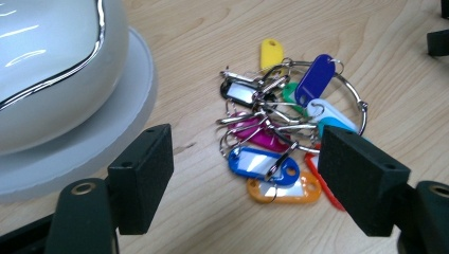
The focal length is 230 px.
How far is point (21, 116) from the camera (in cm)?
9.4
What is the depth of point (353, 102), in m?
0.192
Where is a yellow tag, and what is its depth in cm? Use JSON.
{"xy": [271, 50], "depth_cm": 21.2}
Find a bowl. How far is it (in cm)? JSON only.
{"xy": [65, 36], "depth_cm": 15.8}
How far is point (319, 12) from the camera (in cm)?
25.4
